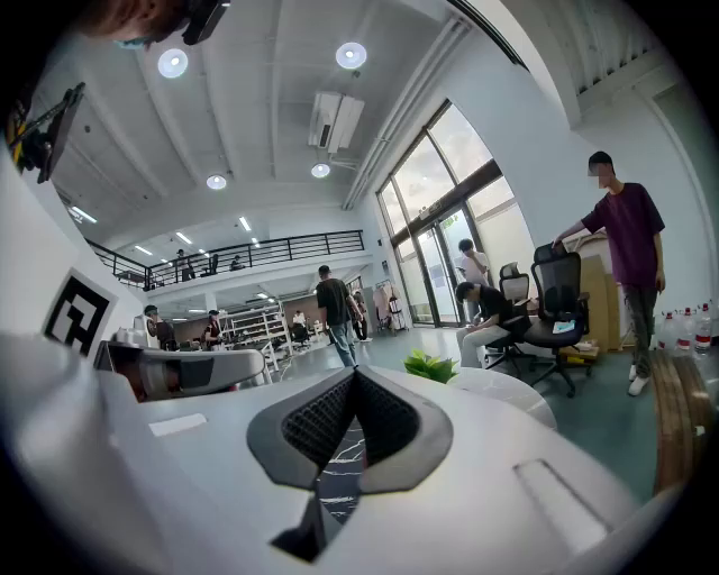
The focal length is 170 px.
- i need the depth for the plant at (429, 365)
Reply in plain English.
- The range from the camera to the plant at (429, 365) is 15.9 in.
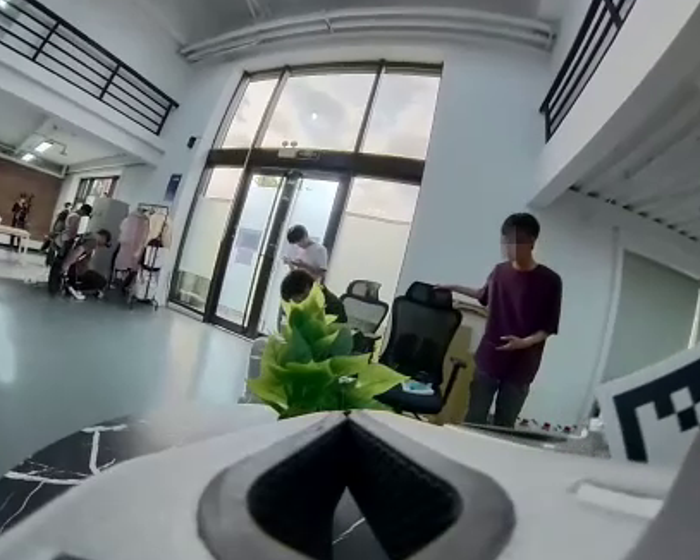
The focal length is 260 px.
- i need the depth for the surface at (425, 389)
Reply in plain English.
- The range from the camera to the surface at (425, 389) is 59.6 in.
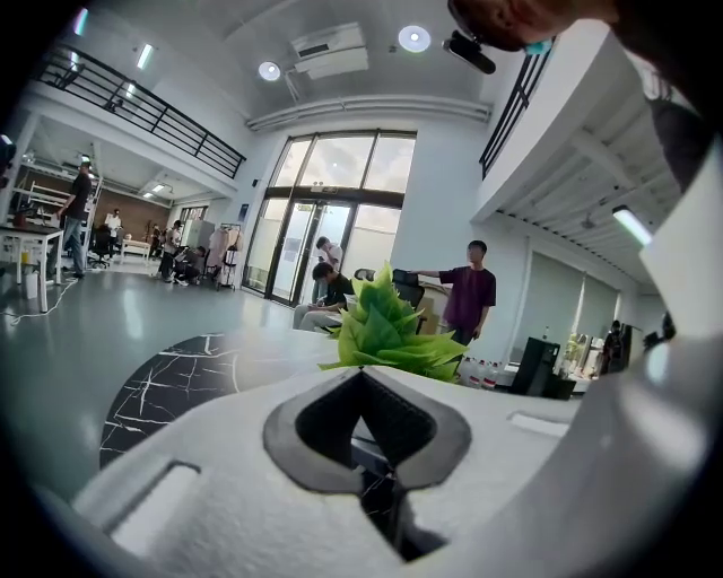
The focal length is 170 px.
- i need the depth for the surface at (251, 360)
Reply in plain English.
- The range from the camera to the surface at (251, 360) is 15.2 in.
